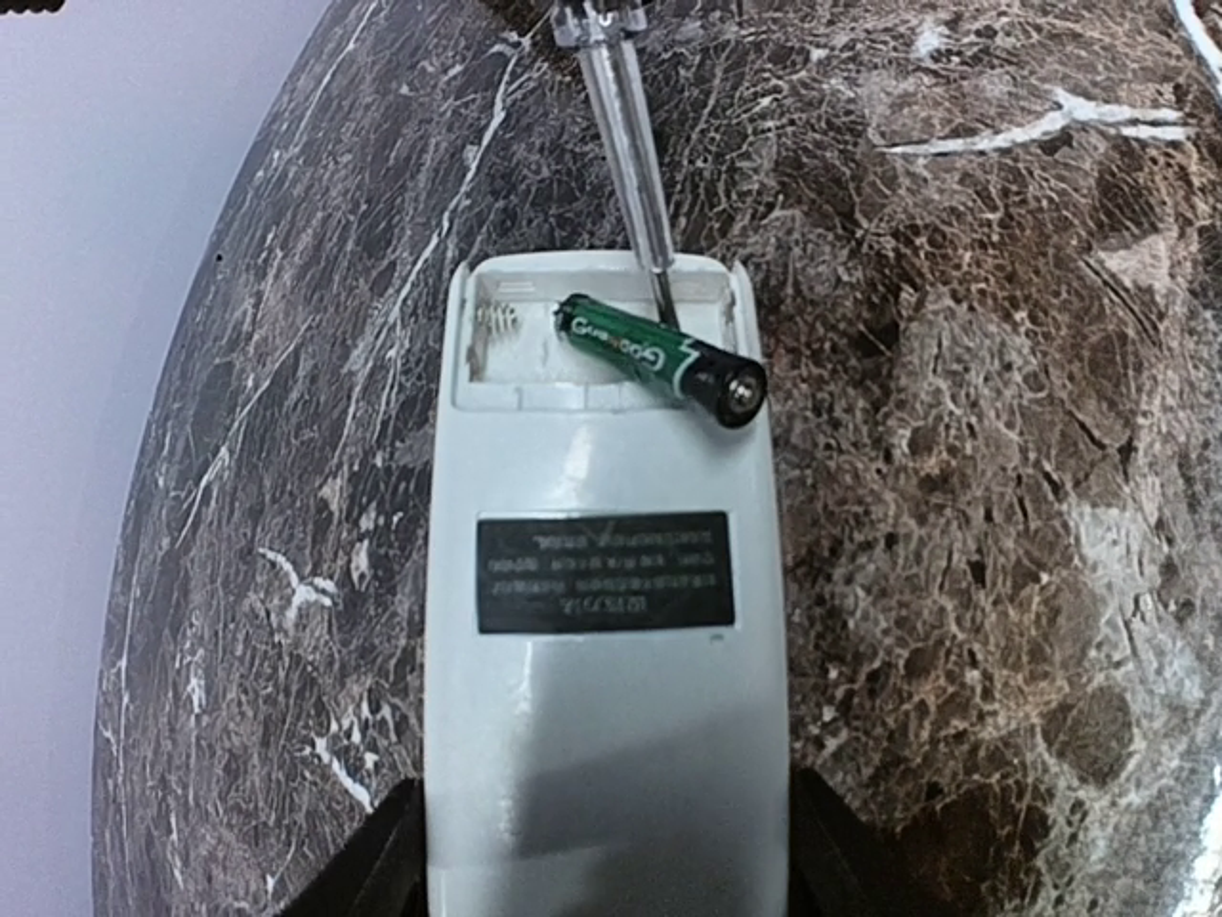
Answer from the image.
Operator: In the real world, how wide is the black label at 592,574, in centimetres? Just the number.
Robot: 1.6
